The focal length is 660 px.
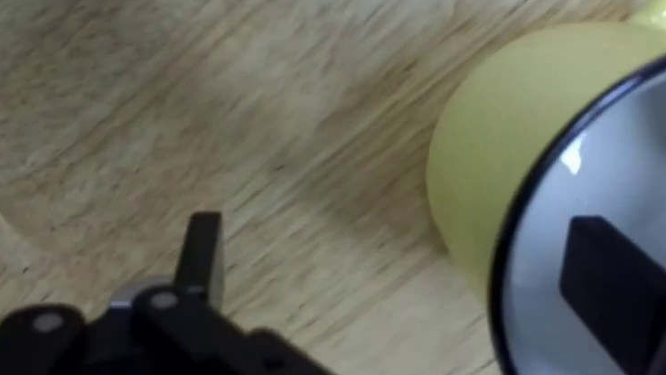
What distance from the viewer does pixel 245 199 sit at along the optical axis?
0.21 m

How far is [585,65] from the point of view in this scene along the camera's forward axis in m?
0.14

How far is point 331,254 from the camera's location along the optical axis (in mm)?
218

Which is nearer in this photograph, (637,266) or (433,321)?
(637,266)

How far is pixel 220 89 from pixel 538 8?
0.318ft

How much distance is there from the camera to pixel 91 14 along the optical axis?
0.19 m

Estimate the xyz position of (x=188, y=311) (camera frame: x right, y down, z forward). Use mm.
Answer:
(-25, 21, 113)

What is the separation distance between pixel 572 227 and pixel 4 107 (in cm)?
16.4

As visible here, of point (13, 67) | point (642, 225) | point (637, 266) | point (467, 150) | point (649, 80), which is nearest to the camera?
point (649, 80)

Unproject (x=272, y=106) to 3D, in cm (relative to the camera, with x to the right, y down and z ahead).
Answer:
(-1.9, -2.5, 20.1)

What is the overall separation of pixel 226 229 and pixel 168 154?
0.03m

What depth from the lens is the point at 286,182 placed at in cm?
20.9

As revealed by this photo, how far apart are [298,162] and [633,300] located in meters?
0.10

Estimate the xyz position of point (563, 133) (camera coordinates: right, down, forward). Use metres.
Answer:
(0.040, -0.010, 0.120)

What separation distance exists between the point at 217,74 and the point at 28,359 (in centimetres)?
11.7

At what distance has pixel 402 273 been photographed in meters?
0.22

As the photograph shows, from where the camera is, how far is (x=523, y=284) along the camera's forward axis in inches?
8.10

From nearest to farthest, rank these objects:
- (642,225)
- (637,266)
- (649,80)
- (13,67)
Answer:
1. (649,80)
2. (637,266)
3. (13,67)
4. (642,225)

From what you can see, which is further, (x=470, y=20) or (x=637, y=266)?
(x=470, y=20)

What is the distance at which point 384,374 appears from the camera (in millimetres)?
233

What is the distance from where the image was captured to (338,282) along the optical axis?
22.1 centimetres

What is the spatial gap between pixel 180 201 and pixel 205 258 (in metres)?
0.08

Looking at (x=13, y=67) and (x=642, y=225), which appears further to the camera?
(x=642, y=225)
